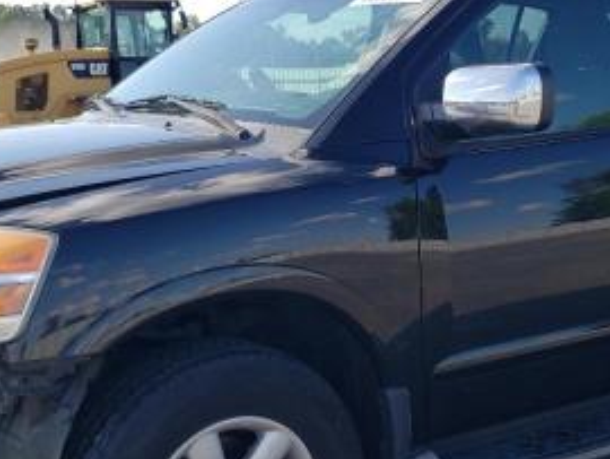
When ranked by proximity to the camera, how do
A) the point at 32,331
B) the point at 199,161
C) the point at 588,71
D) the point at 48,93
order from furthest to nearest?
the point at 48,93
the point at 588,71
the point at 199,161
the point at 32,331

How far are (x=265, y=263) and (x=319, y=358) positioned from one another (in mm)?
444

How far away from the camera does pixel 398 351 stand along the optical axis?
10.8 feet

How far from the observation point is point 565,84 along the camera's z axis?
146 inches

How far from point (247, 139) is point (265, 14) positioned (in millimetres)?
1103

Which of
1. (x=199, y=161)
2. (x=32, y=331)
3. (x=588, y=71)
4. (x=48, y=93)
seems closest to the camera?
(x=32, y=331)

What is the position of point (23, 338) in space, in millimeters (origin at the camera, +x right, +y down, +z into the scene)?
(-654, 255, 2709)

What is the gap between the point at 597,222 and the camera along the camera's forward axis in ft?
11.9

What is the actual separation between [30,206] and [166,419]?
63 centimetres

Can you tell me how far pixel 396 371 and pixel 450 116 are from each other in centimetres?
76

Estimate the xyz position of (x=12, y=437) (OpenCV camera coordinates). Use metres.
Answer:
(-0.71, 0.51, 2.82)

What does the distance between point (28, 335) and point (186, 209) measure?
0.52 meters

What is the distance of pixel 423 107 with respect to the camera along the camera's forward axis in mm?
3374

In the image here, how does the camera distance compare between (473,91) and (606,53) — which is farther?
(606,53)

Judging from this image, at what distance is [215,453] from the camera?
297cm

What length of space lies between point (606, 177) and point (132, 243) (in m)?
1.65

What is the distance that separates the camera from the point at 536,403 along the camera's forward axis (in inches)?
144

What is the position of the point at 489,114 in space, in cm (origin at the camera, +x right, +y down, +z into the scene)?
(52, -33, 320)

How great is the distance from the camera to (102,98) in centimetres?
447

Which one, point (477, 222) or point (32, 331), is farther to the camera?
point (477, 222)

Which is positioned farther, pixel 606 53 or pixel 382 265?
pixel 606 53

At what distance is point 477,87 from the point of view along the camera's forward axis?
10.3 feet

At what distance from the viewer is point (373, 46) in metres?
3.55
